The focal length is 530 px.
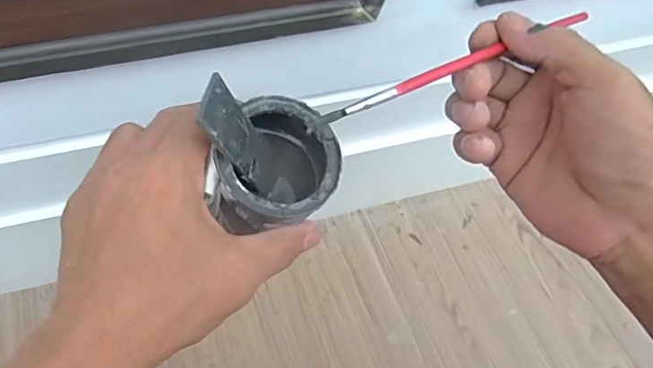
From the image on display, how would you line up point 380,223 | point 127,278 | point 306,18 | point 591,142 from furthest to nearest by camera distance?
point 380,223
point 306,18
point 591,142
point 127,278

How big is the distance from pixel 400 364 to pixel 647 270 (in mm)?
477

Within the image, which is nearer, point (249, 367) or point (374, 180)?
point (249, 367)

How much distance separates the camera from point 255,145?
0.278m

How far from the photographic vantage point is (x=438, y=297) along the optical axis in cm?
77.0

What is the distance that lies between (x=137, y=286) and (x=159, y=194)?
0.133 feet

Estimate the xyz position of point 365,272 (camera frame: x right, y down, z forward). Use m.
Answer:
(0.046, 0.119, 0.758)

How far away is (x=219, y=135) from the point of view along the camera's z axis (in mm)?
242

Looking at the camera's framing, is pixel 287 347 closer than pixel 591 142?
No

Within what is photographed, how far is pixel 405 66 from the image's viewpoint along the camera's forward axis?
0.530 meters

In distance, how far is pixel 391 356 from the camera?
0.715m

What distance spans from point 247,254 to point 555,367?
24.91 inches

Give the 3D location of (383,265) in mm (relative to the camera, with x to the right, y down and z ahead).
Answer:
(71, 110, 771)

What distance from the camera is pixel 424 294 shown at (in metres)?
0.768

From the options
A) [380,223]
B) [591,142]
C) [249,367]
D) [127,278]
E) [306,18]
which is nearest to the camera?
[127,278]

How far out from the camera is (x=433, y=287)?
77.6 cm

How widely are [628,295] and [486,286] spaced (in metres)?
0.506

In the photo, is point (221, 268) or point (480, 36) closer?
point (221, 268)

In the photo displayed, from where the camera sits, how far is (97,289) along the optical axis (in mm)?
219

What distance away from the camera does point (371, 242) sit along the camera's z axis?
783mm

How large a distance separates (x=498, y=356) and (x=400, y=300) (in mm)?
134

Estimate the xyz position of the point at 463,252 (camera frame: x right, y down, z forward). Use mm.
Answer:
(185, 94, 809)

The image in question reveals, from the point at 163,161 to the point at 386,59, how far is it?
0.342 metres
